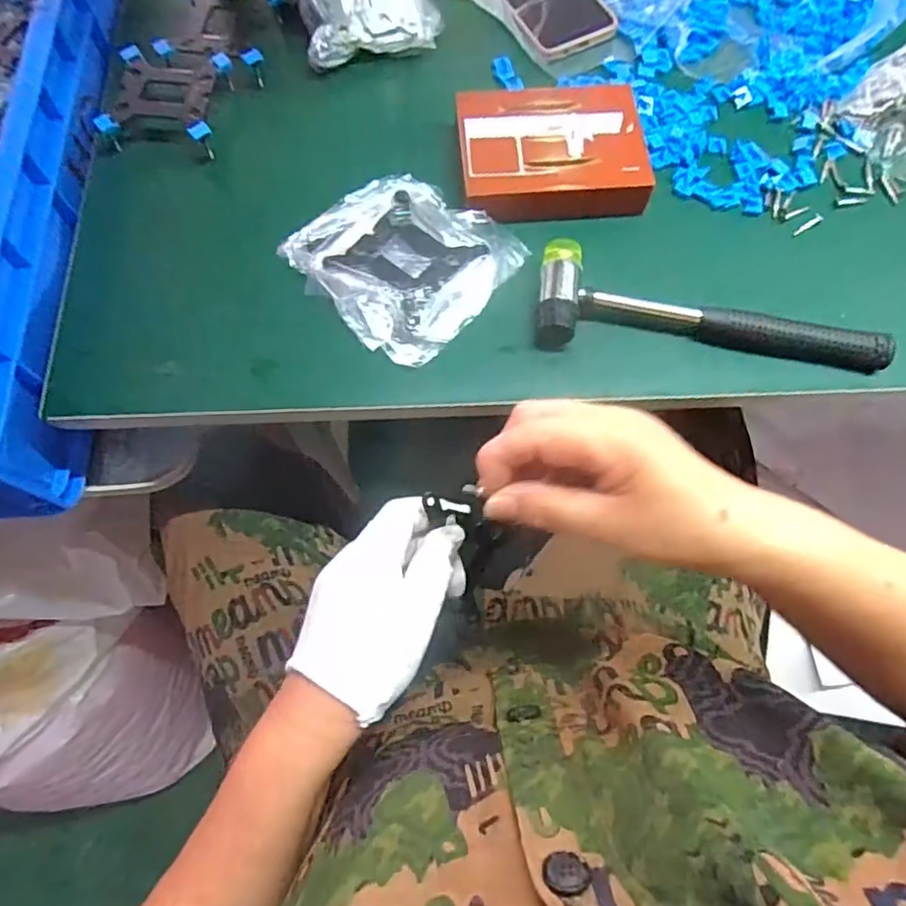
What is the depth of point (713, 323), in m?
0.417
